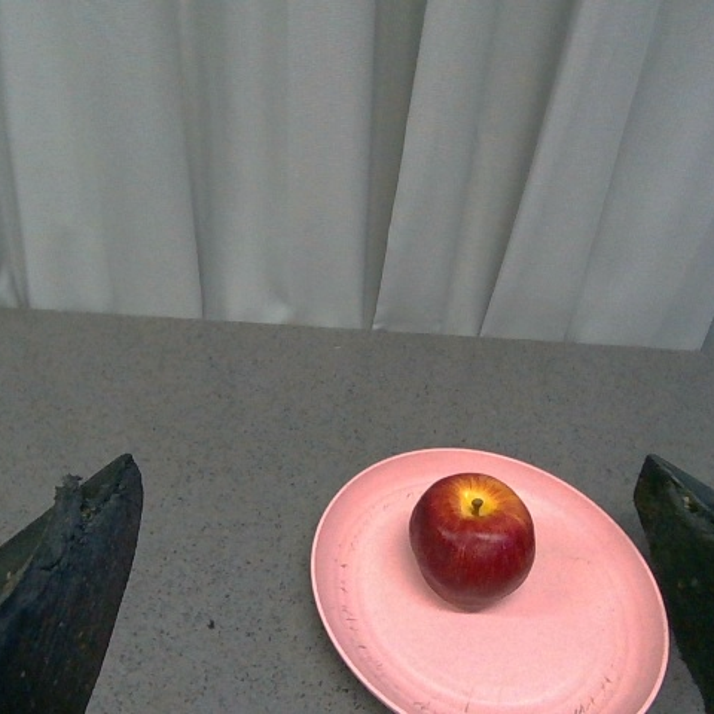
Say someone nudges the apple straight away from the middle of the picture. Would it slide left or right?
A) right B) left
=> A)
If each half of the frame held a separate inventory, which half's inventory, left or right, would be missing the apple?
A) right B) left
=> B)
